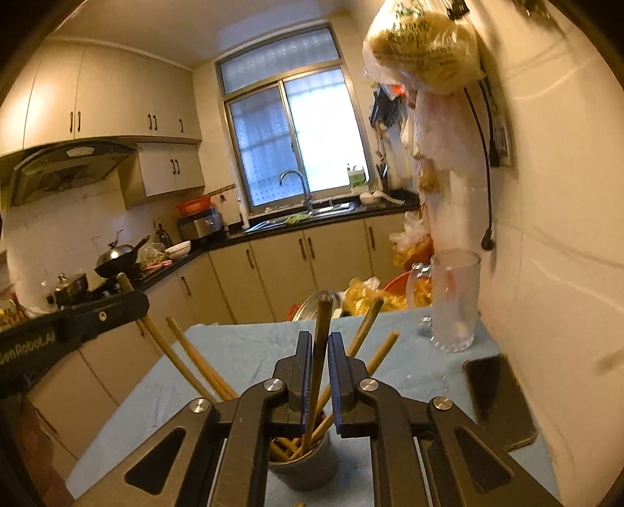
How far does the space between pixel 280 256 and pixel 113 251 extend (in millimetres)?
1057

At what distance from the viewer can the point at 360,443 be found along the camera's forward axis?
0.769 ft

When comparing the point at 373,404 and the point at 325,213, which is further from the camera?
the point at 325,213

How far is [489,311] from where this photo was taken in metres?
0.532

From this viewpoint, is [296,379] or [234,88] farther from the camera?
[234,88]

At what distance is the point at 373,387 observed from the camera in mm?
77

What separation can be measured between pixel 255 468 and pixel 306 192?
1.956 metres

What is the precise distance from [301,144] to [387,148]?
2.429 ft

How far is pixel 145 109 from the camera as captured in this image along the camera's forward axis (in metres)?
1.045

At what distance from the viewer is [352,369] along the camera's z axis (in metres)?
0.092

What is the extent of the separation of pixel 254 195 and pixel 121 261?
1328 mm

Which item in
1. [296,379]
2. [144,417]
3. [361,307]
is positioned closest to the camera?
[296,379]

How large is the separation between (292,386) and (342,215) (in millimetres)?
1319

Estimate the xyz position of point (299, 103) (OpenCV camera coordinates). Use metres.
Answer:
(-0.142, -1.459, 1.646)

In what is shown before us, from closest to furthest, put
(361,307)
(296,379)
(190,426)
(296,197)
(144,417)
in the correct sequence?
(190,426), (296,379), (144,417), (361,307), (296,197)

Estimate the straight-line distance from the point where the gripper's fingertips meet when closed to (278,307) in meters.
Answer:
1.569

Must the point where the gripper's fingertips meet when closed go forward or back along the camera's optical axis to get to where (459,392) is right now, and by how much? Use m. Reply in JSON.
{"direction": "forward", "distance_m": 0.128}

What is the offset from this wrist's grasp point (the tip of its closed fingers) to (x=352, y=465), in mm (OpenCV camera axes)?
(40, 178, 78)

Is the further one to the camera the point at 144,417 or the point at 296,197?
the point at 296,197

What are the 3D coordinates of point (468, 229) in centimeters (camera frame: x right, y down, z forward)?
(46.4, -14.0, 61.5)

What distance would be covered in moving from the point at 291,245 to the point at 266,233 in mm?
179

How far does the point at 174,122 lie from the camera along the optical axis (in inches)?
54.19

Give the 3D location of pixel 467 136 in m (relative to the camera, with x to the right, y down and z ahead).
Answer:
(0.343, -0.317, 0.397)

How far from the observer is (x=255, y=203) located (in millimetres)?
2082

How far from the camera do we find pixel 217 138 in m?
1.757

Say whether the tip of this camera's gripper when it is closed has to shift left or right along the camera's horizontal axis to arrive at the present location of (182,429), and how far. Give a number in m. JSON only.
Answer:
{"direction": "left", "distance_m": 0.040}

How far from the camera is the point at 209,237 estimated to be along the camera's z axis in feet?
5.304
